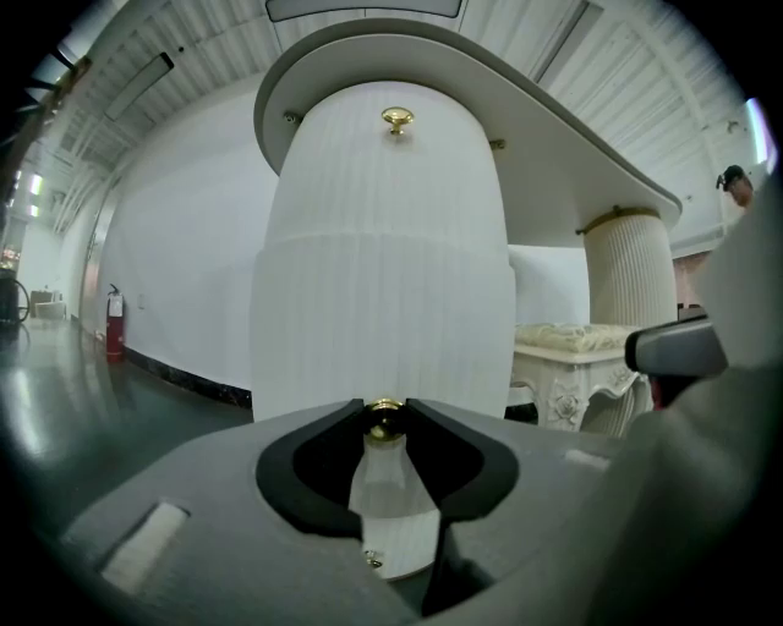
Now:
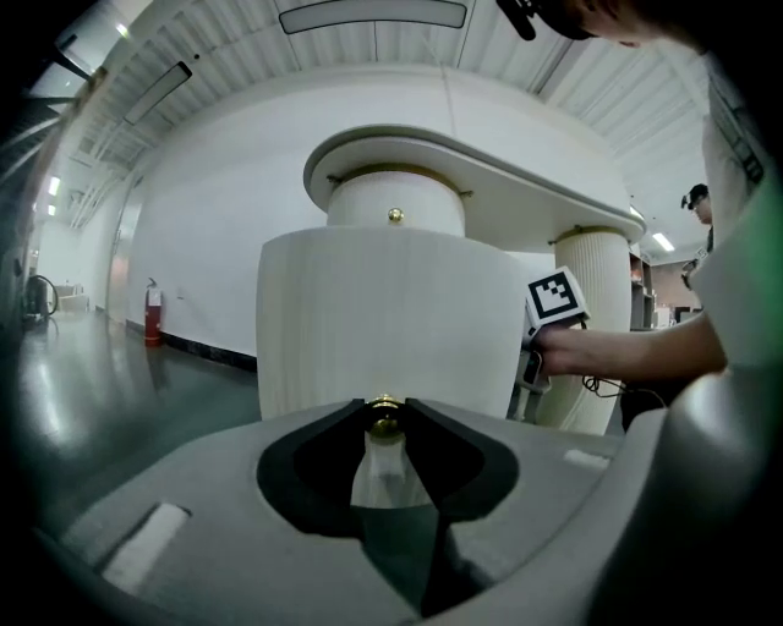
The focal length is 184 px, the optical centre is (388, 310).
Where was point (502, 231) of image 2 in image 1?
[527, 215]
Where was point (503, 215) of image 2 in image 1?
[536, 188]
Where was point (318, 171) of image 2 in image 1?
[274, 102]
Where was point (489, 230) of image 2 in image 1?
[512, 213]
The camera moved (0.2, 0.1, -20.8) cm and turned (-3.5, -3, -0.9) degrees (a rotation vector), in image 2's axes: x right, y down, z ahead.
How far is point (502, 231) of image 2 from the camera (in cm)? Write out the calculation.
In image 1: (527, 215)
Lens distortion: too large to triangulate
Estimated depth: about 58.4 cm
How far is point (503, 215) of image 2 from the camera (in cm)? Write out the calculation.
In image 1: (536, 188)
Lens distortion: too large to triangulate
Estimated depth: about 47.7 cm
